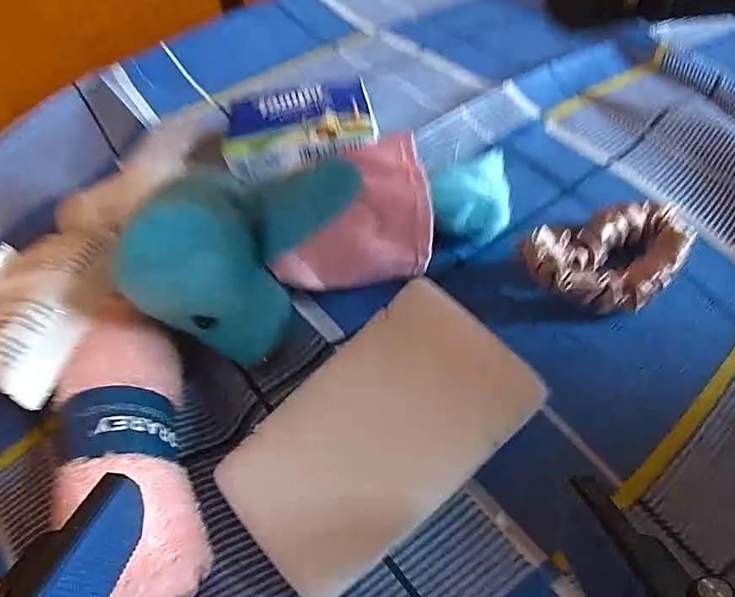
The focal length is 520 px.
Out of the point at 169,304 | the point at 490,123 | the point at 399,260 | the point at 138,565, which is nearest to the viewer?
the point at 138,565

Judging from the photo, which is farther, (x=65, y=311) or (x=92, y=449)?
(x=65, y=311)

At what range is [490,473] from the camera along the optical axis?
159 millimetres

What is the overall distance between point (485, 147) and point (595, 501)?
0.201 m

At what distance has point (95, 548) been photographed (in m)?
0.081

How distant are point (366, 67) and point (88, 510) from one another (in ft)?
0.997

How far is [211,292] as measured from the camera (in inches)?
6.23

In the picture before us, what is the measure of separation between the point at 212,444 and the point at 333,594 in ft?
0.238

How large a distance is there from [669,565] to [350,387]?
104 mm

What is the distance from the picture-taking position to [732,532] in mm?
132

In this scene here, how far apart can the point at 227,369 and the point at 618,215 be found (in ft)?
0.557

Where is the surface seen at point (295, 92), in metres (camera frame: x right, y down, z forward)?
(-0.036, -0.108, 0.255)

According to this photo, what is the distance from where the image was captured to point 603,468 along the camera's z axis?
15.4 cm

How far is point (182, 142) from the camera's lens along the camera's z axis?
22.4 cm

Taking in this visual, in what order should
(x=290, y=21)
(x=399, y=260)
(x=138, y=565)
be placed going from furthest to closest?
(x=290, y=21) → (x=399, y=260) → (x=138, y=565)

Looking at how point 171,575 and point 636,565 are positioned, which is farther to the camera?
point 171,575

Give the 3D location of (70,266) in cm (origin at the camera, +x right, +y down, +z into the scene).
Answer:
(-11.9, -1.4, 18.6)

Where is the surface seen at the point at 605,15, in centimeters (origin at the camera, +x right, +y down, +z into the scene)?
(7.2, -8.6, 13.0)

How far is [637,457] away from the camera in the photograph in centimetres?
15.4

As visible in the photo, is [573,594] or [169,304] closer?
[573,594]

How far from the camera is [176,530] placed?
137mm

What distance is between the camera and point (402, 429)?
148 millimetres

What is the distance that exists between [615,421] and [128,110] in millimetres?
322
